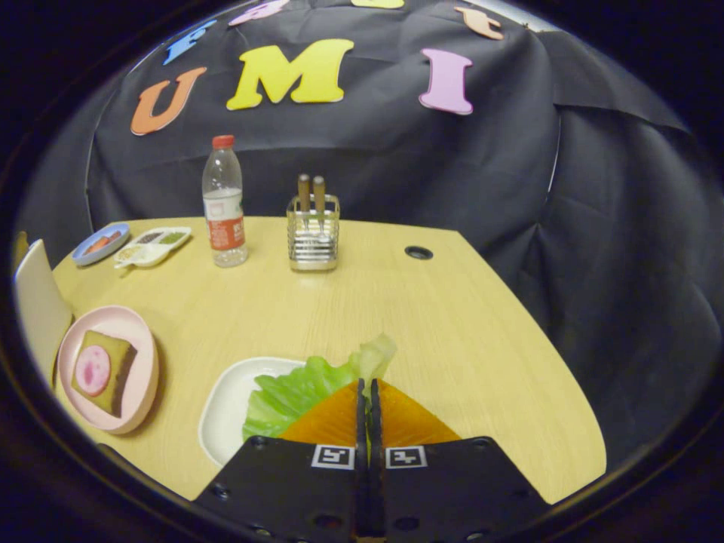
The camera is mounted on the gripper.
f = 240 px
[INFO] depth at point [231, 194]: 12.2 inches
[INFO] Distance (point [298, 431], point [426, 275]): 13.9 inches
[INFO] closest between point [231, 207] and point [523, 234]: point [231, 207]
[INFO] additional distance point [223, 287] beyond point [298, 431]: 9.5 inches
